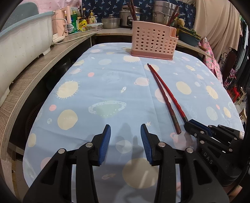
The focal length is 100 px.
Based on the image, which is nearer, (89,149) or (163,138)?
(89,149)

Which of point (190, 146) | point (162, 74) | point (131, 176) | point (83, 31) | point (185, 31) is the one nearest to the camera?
point (131, 176)

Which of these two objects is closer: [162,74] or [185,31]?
[162,74]

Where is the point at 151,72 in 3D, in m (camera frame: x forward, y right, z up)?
(0.271, 0.078, 0.085)

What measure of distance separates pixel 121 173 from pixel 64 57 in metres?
0.608

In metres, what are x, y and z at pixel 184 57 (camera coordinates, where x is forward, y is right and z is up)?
(0.403, 0.316, 0.233)

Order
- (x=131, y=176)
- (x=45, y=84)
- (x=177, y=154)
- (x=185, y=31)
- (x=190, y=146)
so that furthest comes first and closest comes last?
(x=185, y=31) → (x=45, y=84) → (x=190, y=146) → (x=131, y=176) → (x=177, y=154)

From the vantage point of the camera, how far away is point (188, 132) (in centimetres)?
14.4

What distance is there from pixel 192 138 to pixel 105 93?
205mm

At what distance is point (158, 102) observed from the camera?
0.199 metres

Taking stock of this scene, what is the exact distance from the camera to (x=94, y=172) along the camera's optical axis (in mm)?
109

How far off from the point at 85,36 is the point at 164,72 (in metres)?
0.413

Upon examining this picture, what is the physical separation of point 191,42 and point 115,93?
0.911 m

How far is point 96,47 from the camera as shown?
424mm

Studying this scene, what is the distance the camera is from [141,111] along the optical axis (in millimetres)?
184

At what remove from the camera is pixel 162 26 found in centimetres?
24.3

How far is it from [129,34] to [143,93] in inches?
22.02

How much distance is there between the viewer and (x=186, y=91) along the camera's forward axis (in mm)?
226

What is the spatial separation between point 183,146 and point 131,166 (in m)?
0.099

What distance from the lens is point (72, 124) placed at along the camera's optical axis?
0.159 m

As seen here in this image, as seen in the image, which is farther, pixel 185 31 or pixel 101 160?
pixel 185 31

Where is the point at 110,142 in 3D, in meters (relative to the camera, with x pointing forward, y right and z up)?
(0.143, -0.023, -0.065)

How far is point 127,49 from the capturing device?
39.2cm
